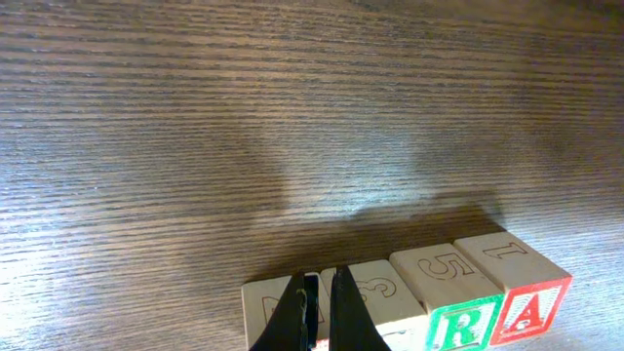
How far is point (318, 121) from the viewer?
10.1 centimetres

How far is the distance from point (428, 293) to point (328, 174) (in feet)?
0.180

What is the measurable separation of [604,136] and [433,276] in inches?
3.99

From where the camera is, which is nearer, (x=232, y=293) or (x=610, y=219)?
(x=232, y=293)

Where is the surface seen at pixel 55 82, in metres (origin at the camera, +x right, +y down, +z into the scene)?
(-0.065, -0.024, 0.079)

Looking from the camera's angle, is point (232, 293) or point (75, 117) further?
point (232, 293)

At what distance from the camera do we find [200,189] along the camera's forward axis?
0.100 m

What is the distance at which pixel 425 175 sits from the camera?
120 mm

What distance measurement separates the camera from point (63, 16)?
75 millimetres

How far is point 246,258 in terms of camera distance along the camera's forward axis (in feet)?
0.376

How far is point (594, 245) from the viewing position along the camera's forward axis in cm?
16.8

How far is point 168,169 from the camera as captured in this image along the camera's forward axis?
0.311ft

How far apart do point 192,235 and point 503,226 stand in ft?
0.437

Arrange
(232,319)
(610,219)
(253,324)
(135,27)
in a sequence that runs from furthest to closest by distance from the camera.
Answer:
(610,219)
(232,319)
(253,324)
(135,27)

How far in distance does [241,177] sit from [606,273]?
21.7 centimetres

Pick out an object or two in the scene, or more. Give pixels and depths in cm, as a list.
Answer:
- block (527, 298): 11.4 cm

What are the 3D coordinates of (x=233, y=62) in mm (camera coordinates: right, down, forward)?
(-22, -32, 88)

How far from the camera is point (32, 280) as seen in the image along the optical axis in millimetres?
98
